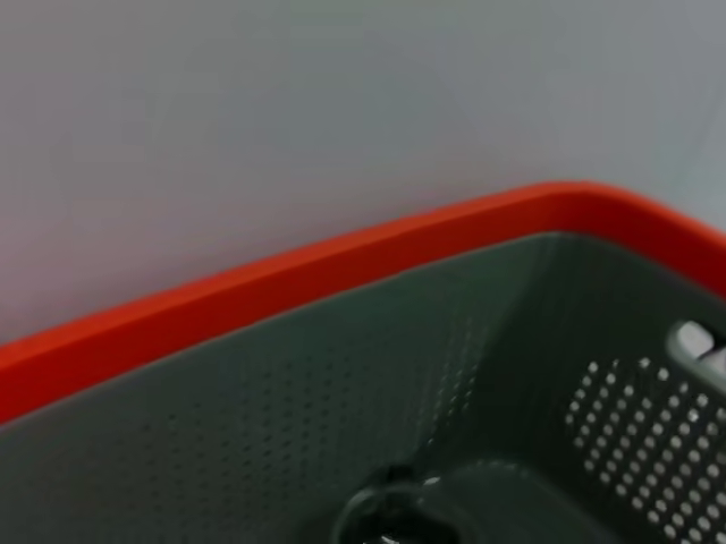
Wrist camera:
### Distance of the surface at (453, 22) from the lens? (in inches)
Looks like 9.9 in.

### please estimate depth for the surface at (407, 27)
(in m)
It's about 0.242 m away.

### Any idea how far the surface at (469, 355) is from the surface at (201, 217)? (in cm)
roughly 17.3 cm

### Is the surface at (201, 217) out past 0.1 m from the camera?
Yes

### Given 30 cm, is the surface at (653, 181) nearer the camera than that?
No

